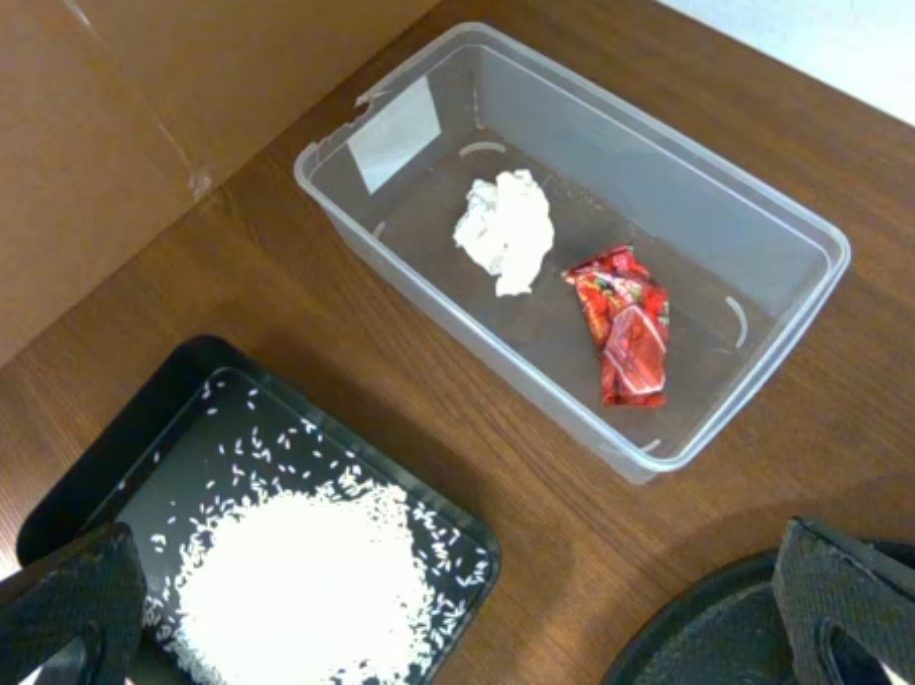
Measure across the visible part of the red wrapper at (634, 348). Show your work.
Actual size: about 11.1 cm
Edges: (606, 253), (652, 405)
Size in the image = sqrt((652 - 606)^2 + (405 - 253)^2) = 159 px
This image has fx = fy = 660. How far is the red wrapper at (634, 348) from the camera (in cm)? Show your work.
Distance from the camera = focal length * actual size / size in the image = 660 * 11.1 / 159 = 46.1 cm
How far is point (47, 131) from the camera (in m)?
0.43
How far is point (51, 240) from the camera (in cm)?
47.8
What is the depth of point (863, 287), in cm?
46.5
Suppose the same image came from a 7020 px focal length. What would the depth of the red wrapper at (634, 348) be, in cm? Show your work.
Distance from the camera = focal length * actual size / size in the image = 7020 * 11.1 / 159 = 490.1 cm
